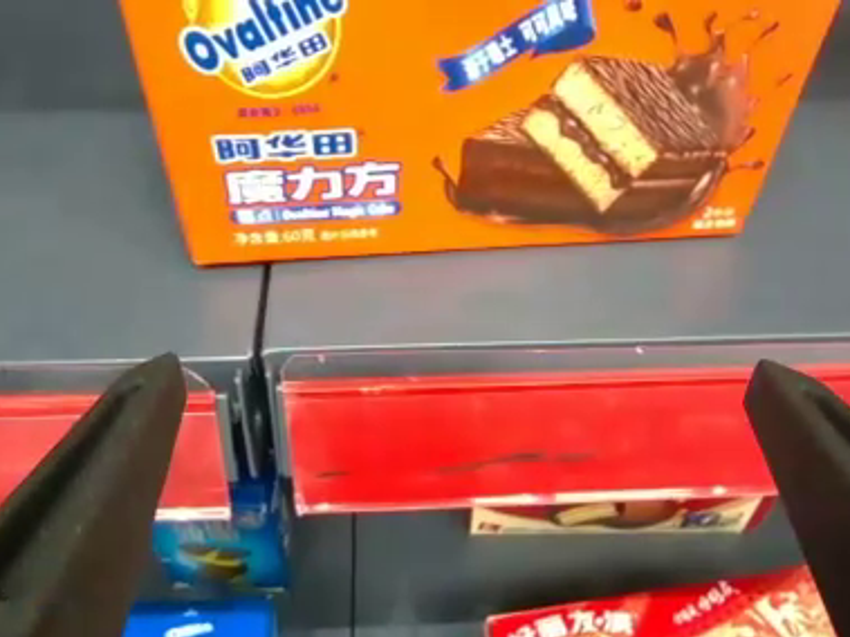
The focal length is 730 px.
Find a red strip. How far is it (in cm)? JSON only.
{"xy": [604, 427], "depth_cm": 21.3}
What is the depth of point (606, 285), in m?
0.229
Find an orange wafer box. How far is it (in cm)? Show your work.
Position in the image: (467, 124)
Endpoints: (158, 133), (783, 133)
Size in pixels = 783 − 158 = 625 px
Real size ≈ 17.9 cm
Distance from the camera = focal length × real size ÷ size in pixels = 730 × 17.9 ÷ 625 = 20.9 cm
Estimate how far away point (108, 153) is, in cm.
27.4
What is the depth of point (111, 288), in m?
0.228
